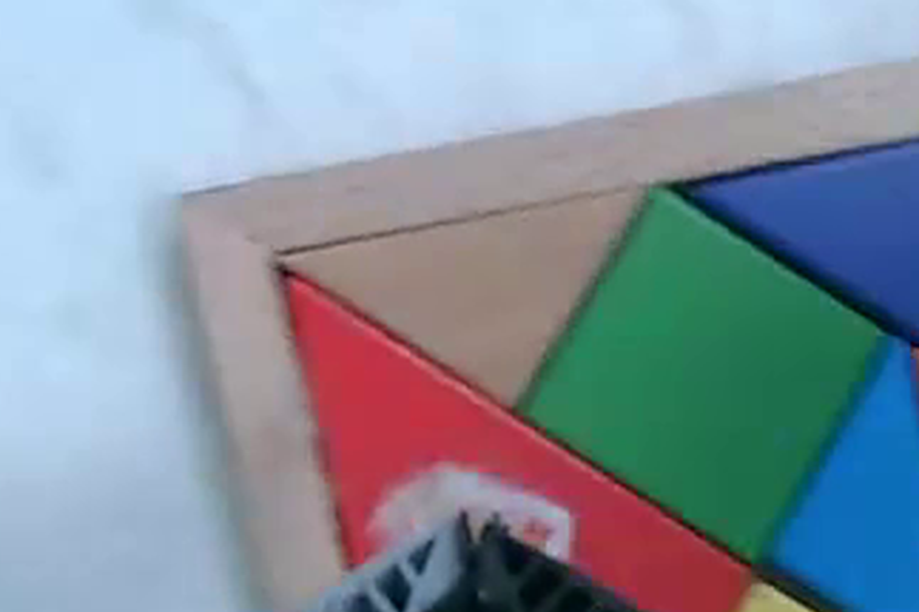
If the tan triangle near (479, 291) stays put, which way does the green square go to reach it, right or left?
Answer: left
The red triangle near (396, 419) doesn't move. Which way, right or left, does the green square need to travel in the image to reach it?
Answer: left
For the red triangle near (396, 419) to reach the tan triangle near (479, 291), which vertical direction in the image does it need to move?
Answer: up
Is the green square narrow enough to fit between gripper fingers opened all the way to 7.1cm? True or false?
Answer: true
